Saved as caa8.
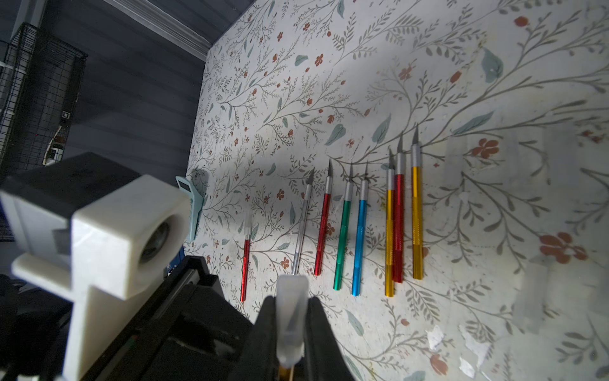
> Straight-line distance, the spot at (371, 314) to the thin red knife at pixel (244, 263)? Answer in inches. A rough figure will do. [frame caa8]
approximately 8 inches
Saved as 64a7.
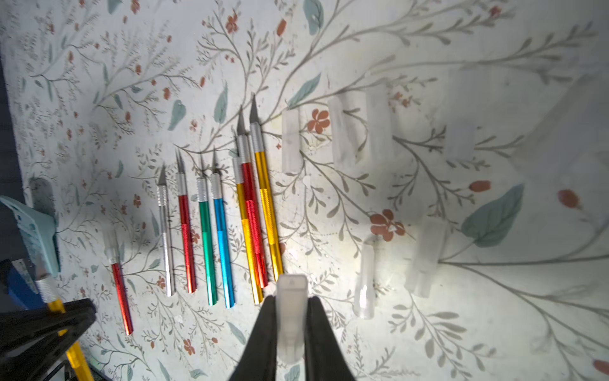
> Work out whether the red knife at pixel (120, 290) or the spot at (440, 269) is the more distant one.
the red knife at pixel (120, 290)
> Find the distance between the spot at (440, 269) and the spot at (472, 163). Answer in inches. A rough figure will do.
approximately 2 inches
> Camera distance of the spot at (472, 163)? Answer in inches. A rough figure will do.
approximately 4 inches
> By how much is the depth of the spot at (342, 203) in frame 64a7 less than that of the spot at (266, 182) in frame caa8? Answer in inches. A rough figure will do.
9 inches
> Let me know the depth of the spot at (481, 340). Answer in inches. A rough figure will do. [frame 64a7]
approximately 4 inches
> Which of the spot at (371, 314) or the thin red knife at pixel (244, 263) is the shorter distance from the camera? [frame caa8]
the spot at (371, 314)
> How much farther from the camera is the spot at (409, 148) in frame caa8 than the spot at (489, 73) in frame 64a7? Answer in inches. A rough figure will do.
4 inches
